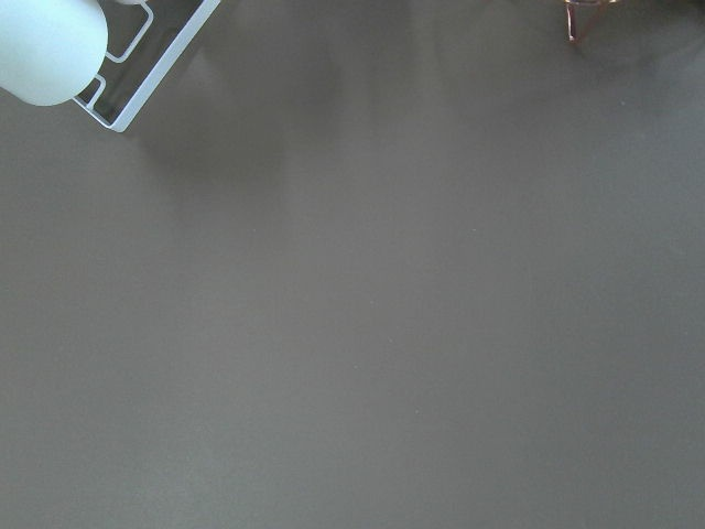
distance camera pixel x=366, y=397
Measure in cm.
35.6 centimetres
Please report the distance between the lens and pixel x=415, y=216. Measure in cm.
35.0 centimetres
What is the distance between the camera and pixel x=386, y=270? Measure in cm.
35.3 centimetres
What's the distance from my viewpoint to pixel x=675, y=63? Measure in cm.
32.4 centimetres
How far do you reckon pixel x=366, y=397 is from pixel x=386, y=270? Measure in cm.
8.9 centimetres
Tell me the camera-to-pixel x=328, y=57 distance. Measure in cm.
35.8 centimetres
